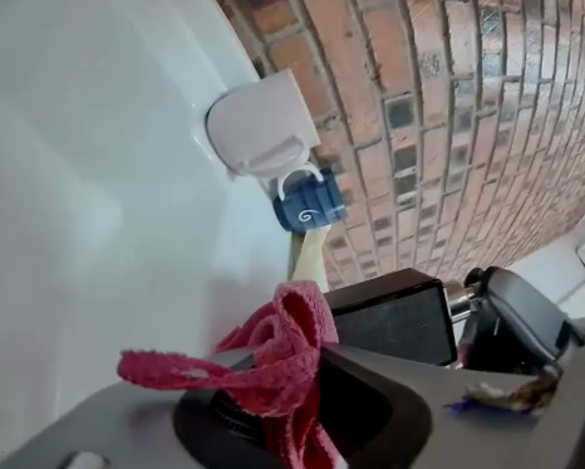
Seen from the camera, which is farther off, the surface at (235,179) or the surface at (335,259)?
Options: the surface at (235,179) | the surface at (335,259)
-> the surface at (335,259)
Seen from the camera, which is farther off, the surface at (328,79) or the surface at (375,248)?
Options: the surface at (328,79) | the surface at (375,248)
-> the surface at (375,248)
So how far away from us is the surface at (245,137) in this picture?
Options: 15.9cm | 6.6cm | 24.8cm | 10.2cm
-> 15.9cm
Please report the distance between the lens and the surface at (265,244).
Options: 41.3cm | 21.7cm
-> 21.7cm
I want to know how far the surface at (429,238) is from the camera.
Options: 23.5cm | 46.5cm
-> 46.5cm
